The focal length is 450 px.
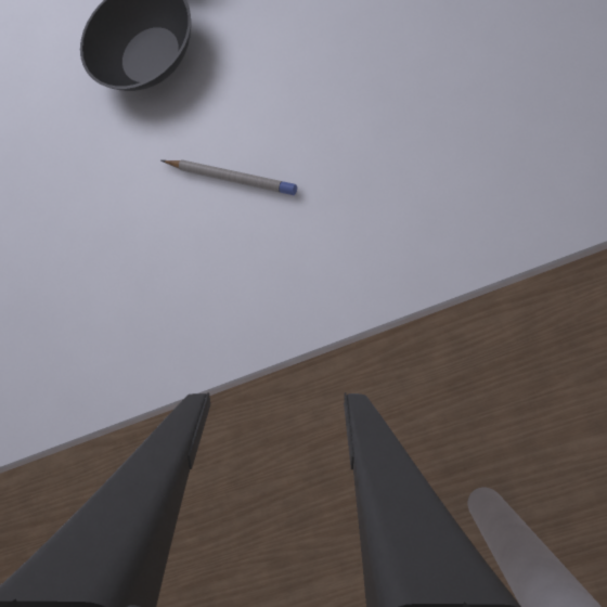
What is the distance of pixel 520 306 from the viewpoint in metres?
1.24

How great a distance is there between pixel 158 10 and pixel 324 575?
1310 mm

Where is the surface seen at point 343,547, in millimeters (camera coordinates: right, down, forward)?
(109, 671, 1223)

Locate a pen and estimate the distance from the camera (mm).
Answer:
[234,177], 420 mm

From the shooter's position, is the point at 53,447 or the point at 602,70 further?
the point at 53,447

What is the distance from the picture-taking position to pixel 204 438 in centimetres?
136.7

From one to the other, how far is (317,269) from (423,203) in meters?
0.11

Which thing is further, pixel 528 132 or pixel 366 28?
pixel 366 28

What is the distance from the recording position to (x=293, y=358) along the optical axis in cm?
38.5

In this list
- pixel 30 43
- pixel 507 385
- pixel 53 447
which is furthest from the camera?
pixel 507 385

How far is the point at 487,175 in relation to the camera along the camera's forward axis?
378mm

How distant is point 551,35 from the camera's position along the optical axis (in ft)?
1.28

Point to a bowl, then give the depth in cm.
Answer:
[134, 42], 48.5 cm

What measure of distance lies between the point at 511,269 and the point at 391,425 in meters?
0.97

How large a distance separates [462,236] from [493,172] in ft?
0.20

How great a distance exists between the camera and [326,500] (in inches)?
49.43

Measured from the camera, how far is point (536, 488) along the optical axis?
1.15m

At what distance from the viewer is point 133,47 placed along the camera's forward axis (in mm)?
485

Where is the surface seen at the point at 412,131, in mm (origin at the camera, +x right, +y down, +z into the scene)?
(98, -154, 400)
